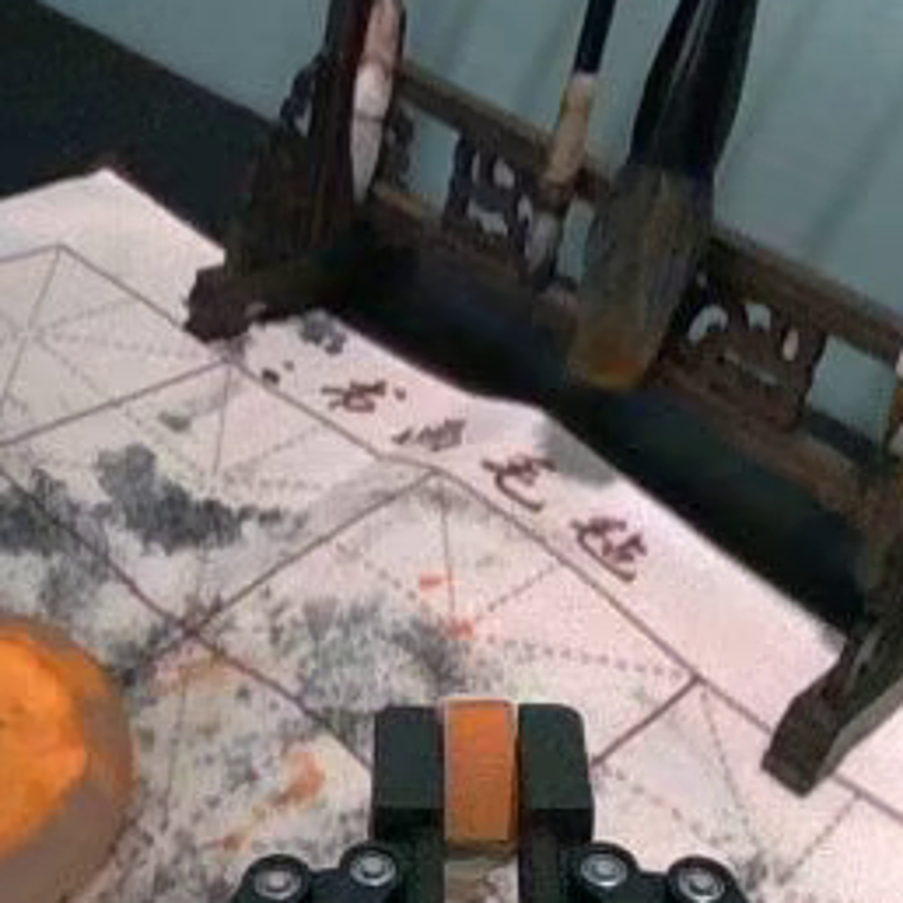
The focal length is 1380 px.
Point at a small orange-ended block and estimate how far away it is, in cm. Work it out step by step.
Pixel: (477, 726)
Edges: (478, 700), (482, 847)
Span in the image = √((482 - 478)² + (847 - 700)²) = 147 px
Actual span ≈ 1.5 cm
Distance = focal length × actual span / span in the image = 1380 × 1.5 / 147 = 14.1 cm
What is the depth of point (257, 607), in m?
0.371
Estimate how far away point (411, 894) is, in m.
0.135
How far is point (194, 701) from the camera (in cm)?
34.2
